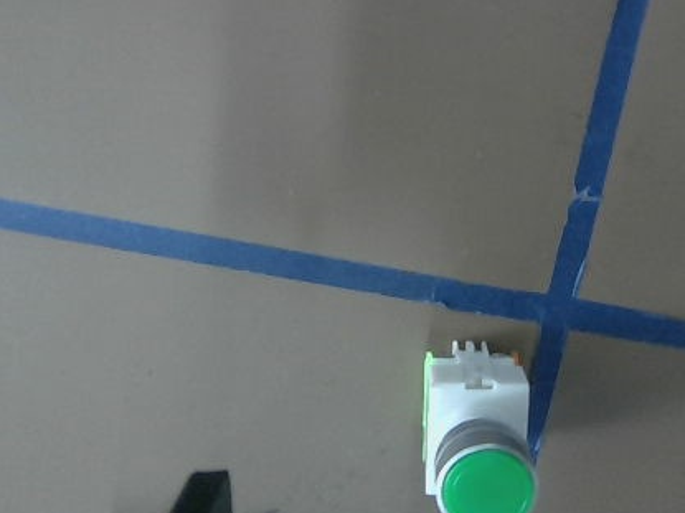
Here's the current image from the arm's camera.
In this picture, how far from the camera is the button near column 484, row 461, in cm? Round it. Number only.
20
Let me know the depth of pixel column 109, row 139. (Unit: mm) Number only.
250
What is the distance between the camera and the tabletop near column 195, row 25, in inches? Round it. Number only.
9
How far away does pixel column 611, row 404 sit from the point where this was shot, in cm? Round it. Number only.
26
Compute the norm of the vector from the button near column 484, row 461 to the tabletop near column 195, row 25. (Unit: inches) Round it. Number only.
6
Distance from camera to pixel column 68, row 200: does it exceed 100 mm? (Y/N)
Y
